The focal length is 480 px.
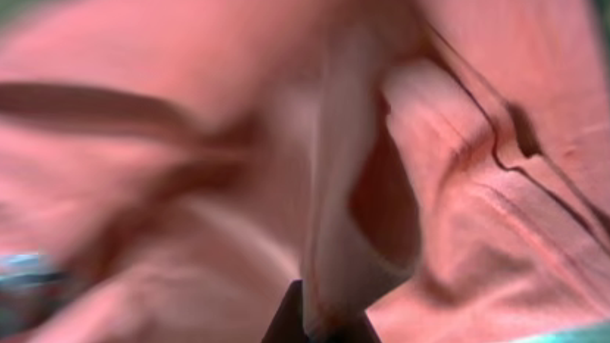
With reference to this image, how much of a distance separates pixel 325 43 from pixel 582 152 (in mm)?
110

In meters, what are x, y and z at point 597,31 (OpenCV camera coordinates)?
(0.106, -0.050, 0.166)

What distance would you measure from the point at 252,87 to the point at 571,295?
16.4cm

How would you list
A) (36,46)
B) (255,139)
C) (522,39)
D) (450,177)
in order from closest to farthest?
(522,39) < (450,177) < (255,139) < (36,46)

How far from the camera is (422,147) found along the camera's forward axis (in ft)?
0.638

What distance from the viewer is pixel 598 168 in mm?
184

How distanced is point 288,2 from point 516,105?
3.91 inches

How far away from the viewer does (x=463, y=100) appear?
0.183m

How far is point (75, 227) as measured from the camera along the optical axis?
0.290m

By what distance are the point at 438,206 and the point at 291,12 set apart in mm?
102

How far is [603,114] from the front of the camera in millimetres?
174

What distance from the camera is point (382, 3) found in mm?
182

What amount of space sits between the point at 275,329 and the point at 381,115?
0.132 metres

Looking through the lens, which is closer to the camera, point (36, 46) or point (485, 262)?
point (485, 262)

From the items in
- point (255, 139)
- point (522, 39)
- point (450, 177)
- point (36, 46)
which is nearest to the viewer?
point (522, 39)

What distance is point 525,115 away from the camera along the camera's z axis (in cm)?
18.0

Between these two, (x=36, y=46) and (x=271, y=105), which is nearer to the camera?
(x=271, y=105)

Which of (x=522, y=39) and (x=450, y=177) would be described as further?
(x=450, y=177)

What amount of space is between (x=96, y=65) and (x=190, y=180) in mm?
74

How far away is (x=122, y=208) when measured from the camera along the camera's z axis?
27.0 centimetres

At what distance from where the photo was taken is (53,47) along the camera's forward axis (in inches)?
9.58

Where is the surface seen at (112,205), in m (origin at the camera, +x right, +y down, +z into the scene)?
(-0.108, 0.019, 0.271)

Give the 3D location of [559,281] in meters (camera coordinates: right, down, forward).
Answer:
(0.107, 0.046, 0.201)
